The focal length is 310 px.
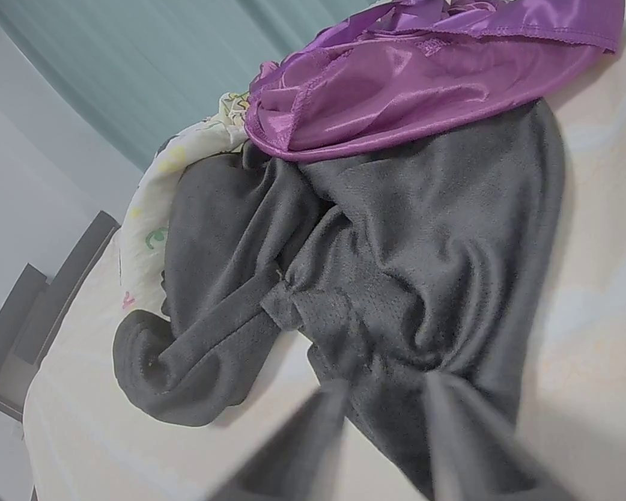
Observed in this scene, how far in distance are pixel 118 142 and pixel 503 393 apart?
2.88 meters

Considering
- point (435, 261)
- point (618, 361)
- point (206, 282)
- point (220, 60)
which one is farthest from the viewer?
point (220, 60)

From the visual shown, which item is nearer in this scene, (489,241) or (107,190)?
(489,241)

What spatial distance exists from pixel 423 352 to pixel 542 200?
69mm

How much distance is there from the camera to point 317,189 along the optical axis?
0.17 m

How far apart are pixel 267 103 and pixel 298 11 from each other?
4.723 feet

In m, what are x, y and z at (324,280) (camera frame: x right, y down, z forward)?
(0.005, 0.014, 0.144)

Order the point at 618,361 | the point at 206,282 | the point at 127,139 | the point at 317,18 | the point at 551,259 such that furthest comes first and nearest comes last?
1. the point at 127,139
2. the point at 317,18
3. the point at 206,282
4. the point at 551,259
5. the point at 618,361

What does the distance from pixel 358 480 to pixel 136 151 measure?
2779 mm

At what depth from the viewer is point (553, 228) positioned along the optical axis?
83 mm

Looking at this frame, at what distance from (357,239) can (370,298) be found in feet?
0.16

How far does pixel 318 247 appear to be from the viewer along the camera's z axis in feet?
0.51

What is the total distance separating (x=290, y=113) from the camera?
0.16 m

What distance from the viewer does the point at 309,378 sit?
0.431ft

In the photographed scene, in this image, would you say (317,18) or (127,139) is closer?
(317,18)

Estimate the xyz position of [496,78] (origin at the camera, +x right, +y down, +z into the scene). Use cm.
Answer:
(8.5, -8.2, 11.7)

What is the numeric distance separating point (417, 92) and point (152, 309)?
0.667ft

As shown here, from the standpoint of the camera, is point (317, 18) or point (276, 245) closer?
point (276, 245)

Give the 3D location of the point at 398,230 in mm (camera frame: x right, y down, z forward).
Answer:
(36, -8, 130)

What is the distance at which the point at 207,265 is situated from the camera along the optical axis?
168 millimetres

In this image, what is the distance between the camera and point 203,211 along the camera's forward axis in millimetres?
188

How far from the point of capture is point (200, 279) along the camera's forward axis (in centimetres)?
16.6

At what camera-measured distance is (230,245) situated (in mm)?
171
